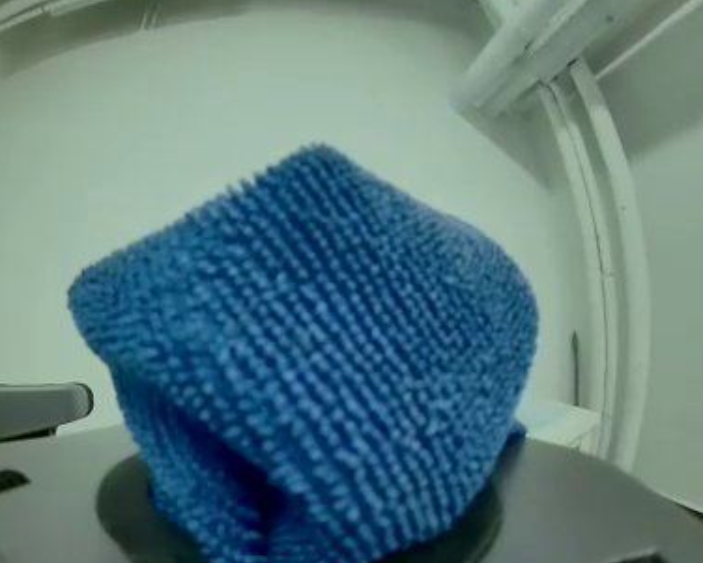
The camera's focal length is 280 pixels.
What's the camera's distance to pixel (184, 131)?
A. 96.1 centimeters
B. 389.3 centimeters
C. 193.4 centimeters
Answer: A
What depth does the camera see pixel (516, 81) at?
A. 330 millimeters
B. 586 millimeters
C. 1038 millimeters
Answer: C
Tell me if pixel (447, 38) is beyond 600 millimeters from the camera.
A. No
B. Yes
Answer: B
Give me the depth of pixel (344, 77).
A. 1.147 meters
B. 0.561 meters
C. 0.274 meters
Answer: A
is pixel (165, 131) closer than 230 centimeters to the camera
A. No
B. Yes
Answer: B
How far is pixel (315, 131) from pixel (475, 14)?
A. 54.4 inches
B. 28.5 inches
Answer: A
